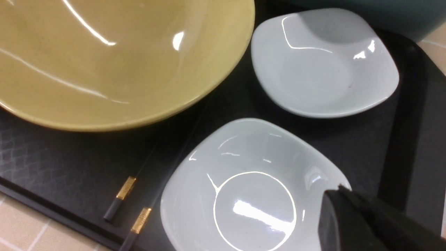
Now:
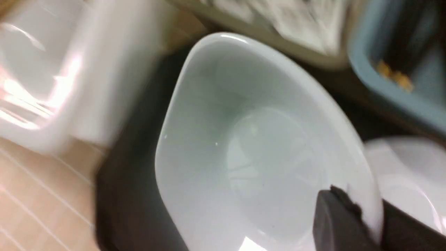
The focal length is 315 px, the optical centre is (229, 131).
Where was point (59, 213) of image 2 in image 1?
out of view
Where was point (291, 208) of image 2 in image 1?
out of view
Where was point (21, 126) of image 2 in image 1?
out of view
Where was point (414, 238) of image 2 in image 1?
on the gripper
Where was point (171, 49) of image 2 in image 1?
out of view
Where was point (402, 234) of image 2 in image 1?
on the gripper
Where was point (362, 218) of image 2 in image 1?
on the gripper
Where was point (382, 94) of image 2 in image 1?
out of view
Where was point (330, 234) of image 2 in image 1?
on the gripper
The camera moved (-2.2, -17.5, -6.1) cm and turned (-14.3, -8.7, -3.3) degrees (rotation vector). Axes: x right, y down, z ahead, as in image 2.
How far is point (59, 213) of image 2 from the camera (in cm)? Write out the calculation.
Match in image 1: out of view, so can't triangulate
Depth by eye ≈ 39.0 cm
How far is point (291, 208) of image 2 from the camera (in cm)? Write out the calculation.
Match in image 1: out of view, so can't triangulate
Depth by eye ≈ 15.4 cm
